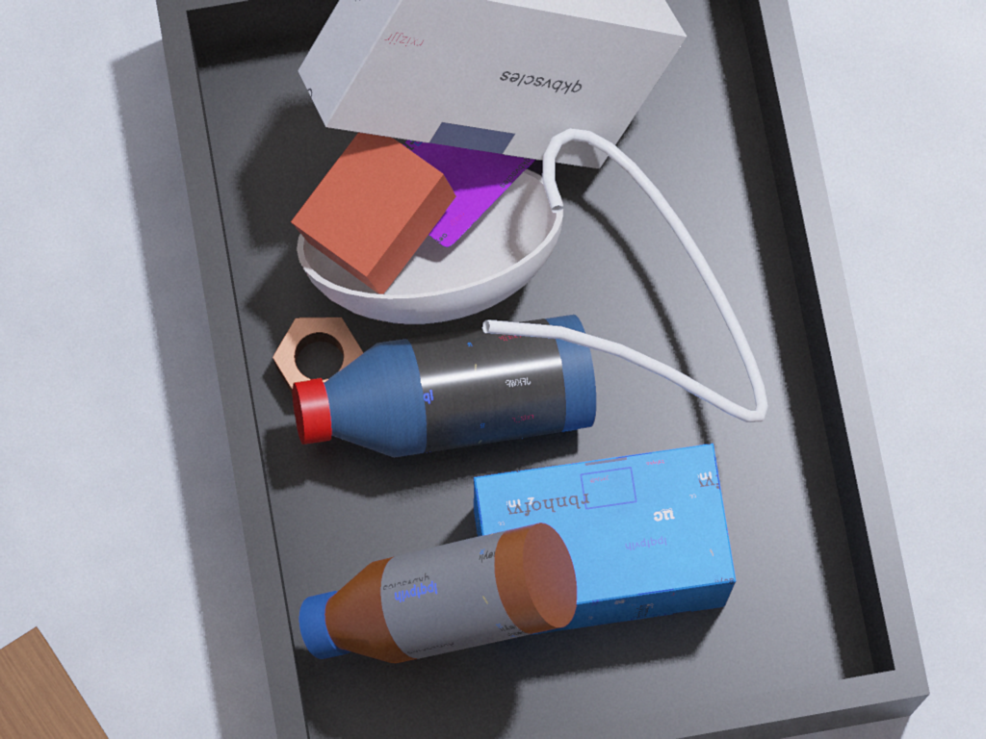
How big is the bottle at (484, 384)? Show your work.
Real size ≈ 14.3 cm
Endpoints: (295, 414), (593, 368)
Apparent size = √((593 - 295)² + (414 - 368)²) = 302 px
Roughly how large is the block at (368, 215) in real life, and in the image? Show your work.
Real size ≈ 6.3 cm
Endpoints: (334, 261), (415, 154)
Apparent size = √((415 - 334)² + (261 - 154)²) = 134 px
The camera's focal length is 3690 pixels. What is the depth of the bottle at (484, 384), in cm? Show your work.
Depth = focal length × real size / apparent size = 3690 × 14.3 / 302 = 174.7 cm
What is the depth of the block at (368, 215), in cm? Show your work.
Depth = focal length × real size / apparent size = 3690 × 6.3 / 134 = 173.5 cm
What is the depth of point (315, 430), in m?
1.746
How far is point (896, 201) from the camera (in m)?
1.835
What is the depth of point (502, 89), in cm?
173.6
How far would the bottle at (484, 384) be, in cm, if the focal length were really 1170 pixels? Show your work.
Depth = focal length × real size / apparent size = 1170 × 14.3 / 302 = 55.4 cm
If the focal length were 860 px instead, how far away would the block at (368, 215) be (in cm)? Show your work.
Depth = focal length × real size / apparent size = 860 × 6.3 / 134 = 40.4 cm
